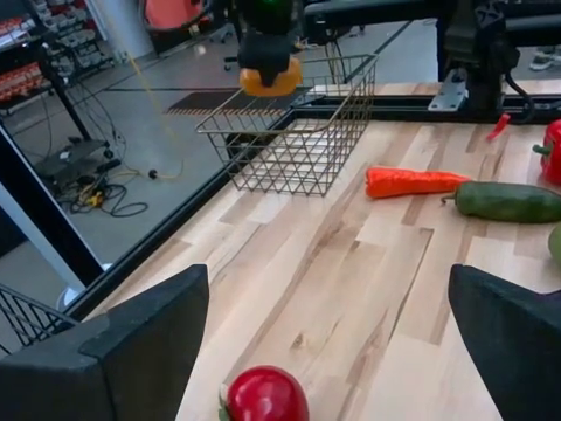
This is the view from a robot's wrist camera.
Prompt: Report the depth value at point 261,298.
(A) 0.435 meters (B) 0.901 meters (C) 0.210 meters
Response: (A)

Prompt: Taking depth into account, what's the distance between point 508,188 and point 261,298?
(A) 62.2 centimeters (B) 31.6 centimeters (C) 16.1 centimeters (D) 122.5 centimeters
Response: (B)

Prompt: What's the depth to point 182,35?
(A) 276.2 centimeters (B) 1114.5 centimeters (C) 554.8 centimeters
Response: (C)

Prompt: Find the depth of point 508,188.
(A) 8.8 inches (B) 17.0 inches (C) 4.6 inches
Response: (B)

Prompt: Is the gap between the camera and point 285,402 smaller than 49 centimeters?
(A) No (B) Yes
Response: (B)

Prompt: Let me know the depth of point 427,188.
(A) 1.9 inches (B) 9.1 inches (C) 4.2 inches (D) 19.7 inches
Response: (D)

